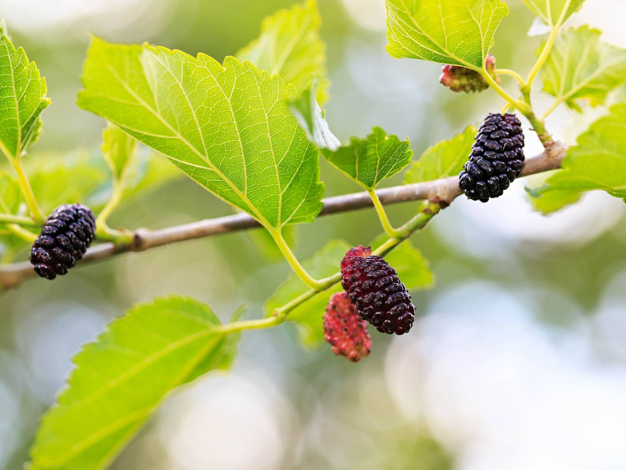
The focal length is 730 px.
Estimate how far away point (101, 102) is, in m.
0.167
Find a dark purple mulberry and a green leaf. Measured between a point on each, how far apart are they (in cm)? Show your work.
Dark purple mulberry: at (494, 158), depth ≈ 17.8 cm
Green leaf: at (210, 125), depth ≈ 17.9 cm
Offset in the image plane ≈ 7.0 cm
Depth offset = 17.9 - 17.8 = 0.1 cm
Total distance = √(offset in the image plane² + depth offset²) = √(7.0² + 0.1²) = 7.0 cm
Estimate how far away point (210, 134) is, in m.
0.179
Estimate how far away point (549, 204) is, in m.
0.246
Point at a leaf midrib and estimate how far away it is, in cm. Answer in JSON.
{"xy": [193, 147], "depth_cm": 17.9}
